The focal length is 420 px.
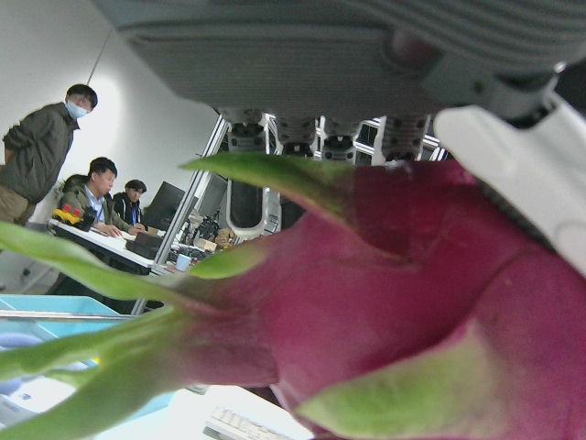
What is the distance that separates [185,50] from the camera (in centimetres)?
8.1

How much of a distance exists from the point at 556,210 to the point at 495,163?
1.3cm

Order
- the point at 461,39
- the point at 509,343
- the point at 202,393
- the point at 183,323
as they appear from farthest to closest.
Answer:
the point at 202,393
the point at 183,323
the point at 509,343
the point at 461,39

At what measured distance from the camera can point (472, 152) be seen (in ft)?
0.264

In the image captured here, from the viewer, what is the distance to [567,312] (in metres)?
0.085

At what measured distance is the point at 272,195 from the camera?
0.610 ft

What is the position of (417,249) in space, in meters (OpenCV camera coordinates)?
(0.028, 0.007, 0.097)

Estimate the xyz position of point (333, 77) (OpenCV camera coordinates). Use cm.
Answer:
(0.8, -2.8, 8.4)

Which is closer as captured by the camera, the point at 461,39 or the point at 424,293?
the point at 461,39

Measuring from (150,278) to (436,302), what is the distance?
85mm

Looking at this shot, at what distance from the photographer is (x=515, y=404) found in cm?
8.6

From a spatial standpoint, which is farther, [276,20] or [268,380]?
[268,380]

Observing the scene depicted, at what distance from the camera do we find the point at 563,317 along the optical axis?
85 millimetres

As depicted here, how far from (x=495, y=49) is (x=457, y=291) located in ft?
0.162

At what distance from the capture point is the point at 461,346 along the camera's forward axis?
8.7cm

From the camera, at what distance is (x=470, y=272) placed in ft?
0.302

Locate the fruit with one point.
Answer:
(412, 312)
